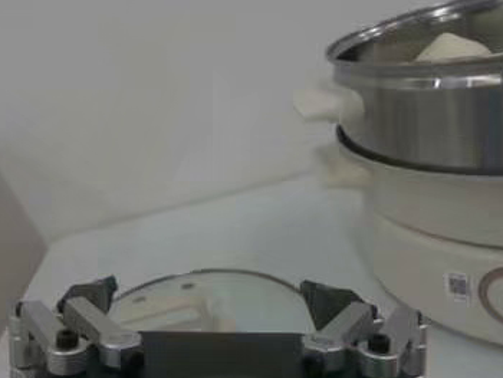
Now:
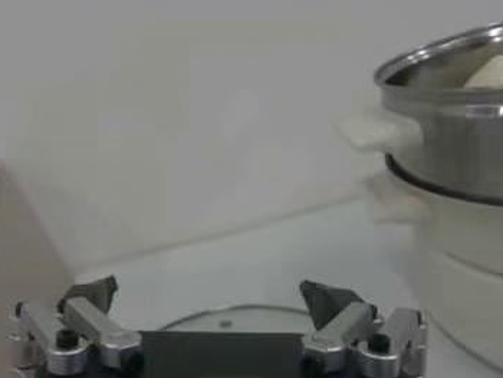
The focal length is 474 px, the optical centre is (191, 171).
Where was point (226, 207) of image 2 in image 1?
[194, 178]
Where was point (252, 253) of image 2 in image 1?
[217, 222]
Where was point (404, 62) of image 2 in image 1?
[356, 39]
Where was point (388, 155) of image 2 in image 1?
[338, 126]
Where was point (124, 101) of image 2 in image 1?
[94, 73]
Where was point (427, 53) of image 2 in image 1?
[378, 31]
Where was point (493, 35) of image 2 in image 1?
[438, 15]
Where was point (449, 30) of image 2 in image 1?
[407, 9]
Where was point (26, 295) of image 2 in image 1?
out of view
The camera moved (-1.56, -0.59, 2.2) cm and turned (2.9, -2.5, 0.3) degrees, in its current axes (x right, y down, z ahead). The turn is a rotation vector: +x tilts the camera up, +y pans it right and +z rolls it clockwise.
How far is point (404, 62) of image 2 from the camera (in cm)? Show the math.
In image 1: (356, 39)
Lens distortion: small
Without the rotation = (356, 39) rotated by (-2.9, 2.5, -0.3) degrees = (377, 62)
Parallax in x = 377 − 404 = -27 px
Pixels from centre = 377 − 191 = 186 px
Depth = (focal length × move right − pixels from centre × move ahead) / parallax = (474 × (-1.56) − 186 × 2.2) / (-27) = (-739.44 − 409.2) / (-27) = -1148.64 / (-27) = 42.5 cm
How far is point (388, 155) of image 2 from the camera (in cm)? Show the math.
In image 1: (338, 126)
Lens distortion: small
Without the rotation = (338, 126) rotated by (-2.9, 2.5, -0.3) degrees = (360, 149)
Parallax in x = 360 − 388 = -28 px
Pixels from centre = 360 − 191 = 169 px
Depth = (focal length × move right − pixels from centre × move ahead) / parallax = (474 × (-1.56) − 169 × 2.2) / (-28) = (-739.44 − 371.8) / (-28) = -1111.24 / (-28) = 39.7 cm
